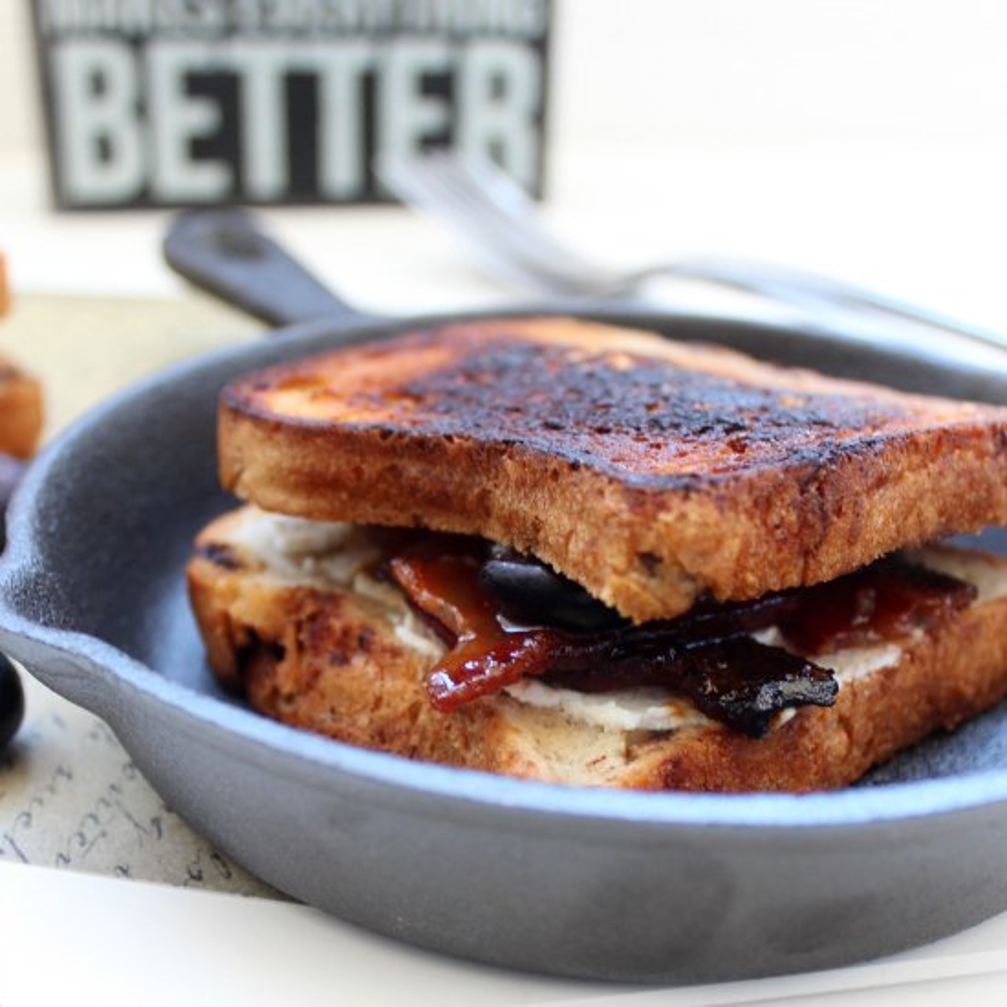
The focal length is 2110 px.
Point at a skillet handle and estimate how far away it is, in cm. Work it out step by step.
Position in the image: (249, 270)
Edges: (171, 226), (359, 321)
Size in pixels = √((359 - 171)² + (321 - 226)²) = 211 px
Physical size ≈ 4.5 cm
Distance from the camera = focal length · physical size / size in pixels = 2110 · 4.5 / 211 = 45.0 cm
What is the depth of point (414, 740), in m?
0.320
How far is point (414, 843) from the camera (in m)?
0.264
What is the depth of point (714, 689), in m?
0.302
